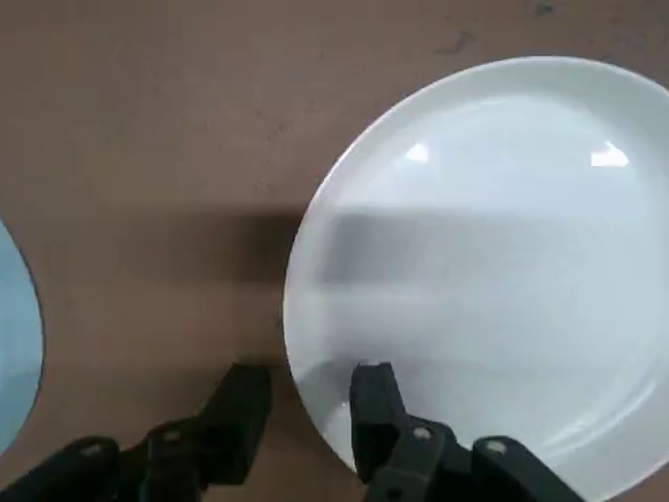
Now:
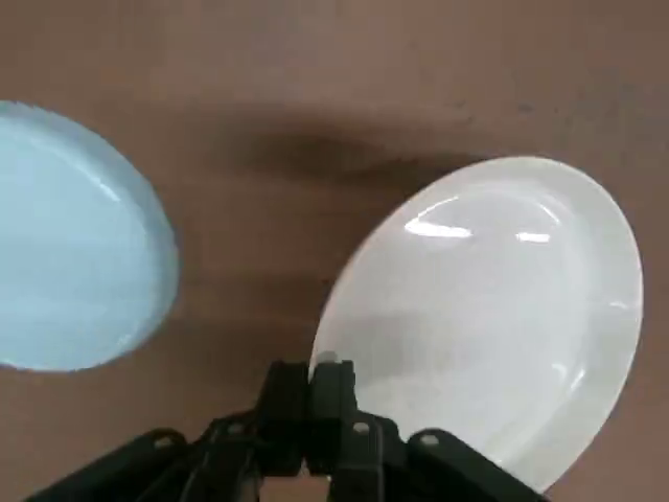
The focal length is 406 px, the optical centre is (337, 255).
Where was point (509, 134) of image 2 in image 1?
[527, 52]
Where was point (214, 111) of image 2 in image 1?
[69, 63]
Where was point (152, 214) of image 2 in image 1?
out of view
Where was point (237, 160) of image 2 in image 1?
[113, 138]
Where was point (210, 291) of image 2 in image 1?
[94, 359]
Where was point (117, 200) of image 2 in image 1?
out of view
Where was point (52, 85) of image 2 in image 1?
out of view
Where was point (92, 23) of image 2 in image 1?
out of view
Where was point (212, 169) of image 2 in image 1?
[76, 157]
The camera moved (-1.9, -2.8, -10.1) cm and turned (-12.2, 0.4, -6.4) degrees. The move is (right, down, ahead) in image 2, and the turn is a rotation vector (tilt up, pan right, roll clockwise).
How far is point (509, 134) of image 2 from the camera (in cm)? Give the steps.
In image 1: (527, 52)
Lens distortion: small
Corrected for the turn = (527, 52) rotated by (12.2, -0.4, 6.4) degrees = (579, -42)
Shift in y = -42 - 134 = -176 px
Pixels from centre = -42 - 255 = -297 px
Depth = (focal length * move down - pixels from centre * move ahead) / shift = (406 * (-2.8) - (-297) * (-10.1)) / (-176) = (-1136.8 - 2999.7) / (-176) = -4136.5 / (-176) = 23.5 cm
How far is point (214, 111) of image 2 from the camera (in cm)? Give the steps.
In image 1: (69, 63)
Lens distortion: small
Corrected for the turn = (69, 63) rotated by (12.2, -0.4, 6.4) degrees = (56, -94)
Shift in y = -94 - 111 = -205 px
Pixels from centre = -94 - 255 = -349 px
Depth = (focal length * move down - pixels from centre * move ahead) / shift = (406 * (-2.8) - (-349) * (-10.1)) / (-205) = (-1136.8 - 3524.9) / (-205) = -4661.7 / (-205) = 22.7 cm
